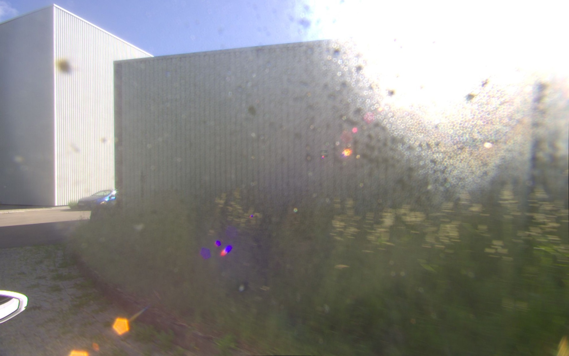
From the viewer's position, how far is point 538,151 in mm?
6051

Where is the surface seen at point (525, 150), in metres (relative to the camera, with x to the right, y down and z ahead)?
(5.09, -0.67, 6.15)

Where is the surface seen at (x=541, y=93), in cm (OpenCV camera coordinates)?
(533, -180, 604)

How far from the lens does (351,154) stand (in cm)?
741

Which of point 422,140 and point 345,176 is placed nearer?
point 422,140

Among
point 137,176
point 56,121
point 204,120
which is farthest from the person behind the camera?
point 56,121

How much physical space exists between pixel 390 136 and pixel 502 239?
406 cm

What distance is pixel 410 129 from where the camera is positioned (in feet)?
22.7

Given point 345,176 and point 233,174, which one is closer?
point 345,176

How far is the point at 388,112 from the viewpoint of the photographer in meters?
7.10

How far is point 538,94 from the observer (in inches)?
238

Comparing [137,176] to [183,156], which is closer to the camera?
[183,156]

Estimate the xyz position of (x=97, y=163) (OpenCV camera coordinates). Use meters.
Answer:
(-15.80, -1.59, 24.55)

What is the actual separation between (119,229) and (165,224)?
1.78 metres

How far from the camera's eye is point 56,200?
70.9ft

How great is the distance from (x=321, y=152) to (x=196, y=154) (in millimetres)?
4037

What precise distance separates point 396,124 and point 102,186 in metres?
25.7

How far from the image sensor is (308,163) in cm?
785

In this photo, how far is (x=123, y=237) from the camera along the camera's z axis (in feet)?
18.8

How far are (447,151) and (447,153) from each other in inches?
1.8

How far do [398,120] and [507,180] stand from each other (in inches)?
102

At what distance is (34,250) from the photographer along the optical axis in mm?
6851

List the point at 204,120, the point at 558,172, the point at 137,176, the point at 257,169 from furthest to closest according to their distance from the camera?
the point at 137,176 → the point at 204,120 → the point at 257,169 → the point at 558,172
